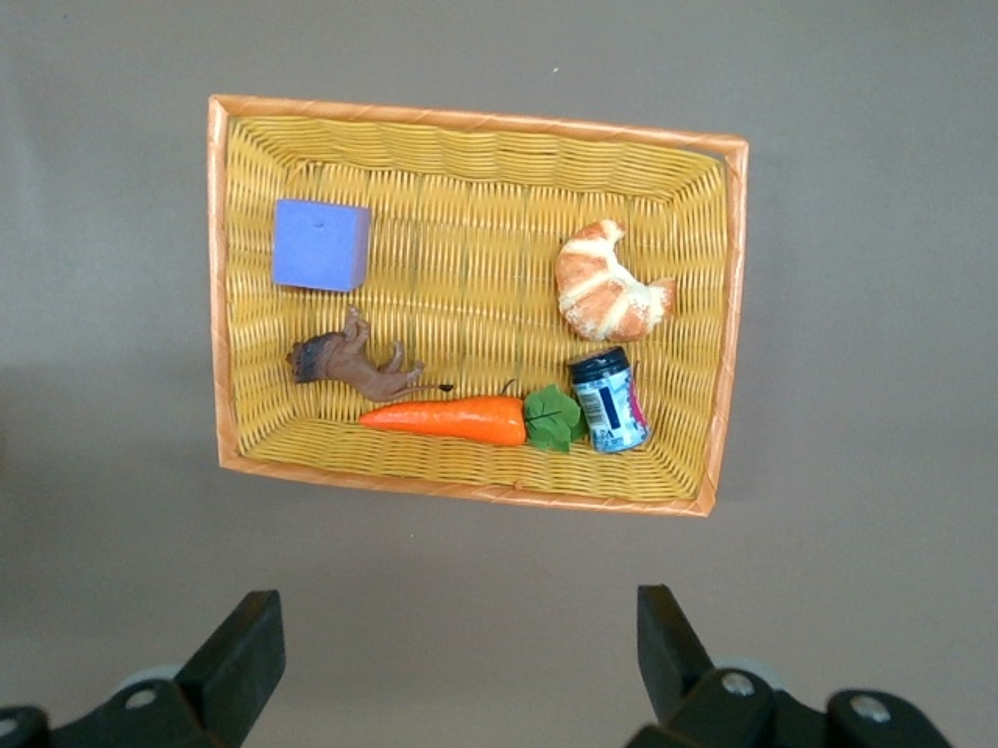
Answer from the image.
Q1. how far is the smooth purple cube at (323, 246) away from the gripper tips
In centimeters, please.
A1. approx. 34.4 centimeters

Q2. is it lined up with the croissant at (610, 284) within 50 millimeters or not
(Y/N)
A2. N

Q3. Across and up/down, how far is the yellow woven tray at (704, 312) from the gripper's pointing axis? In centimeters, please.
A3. 17.1 centimeters right / 7.4 centimeters up

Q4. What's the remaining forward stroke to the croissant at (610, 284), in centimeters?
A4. approx. 31.3 centimeters

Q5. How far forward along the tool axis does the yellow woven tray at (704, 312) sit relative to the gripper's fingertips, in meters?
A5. approx. 0.316 meters

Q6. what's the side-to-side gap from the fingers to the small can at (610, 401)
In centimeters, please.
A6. 9.8 centimeters right

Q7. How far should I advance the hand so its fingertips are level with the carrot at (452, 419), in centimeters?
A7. approx. 33.4 centimeters

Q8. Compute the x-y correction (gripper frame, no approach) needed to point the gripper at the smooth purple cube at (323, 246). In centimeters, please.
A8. 11.9 centimeters left / 12.2 centimeters up

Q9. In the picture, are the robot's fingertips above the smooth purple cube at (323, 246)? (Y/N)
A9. N

